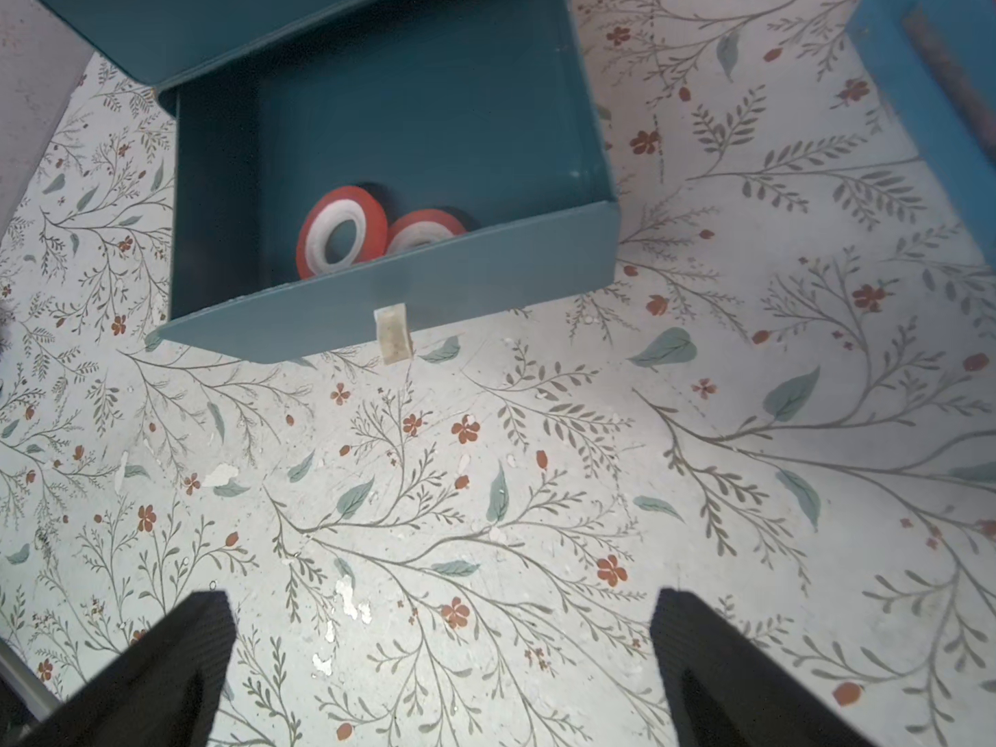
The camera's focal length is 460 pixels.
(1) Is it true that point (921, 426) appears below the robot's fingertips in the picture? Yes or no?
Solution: no
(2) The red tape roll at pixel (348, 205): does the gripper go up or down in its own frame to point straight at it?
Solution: up
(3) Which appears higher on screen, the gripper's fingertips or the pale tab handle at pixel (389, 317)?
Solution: the pale tab handle at pixel (389, 317)
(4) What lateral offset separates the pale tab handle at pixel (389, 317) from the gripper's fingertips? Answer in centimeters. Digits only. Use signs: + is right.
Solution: -2.3
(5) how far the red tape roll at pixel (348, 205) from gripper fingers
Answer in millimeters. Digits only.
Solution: 189
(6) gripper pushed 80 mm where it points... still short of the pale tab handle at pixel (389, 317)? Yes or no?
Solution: yes
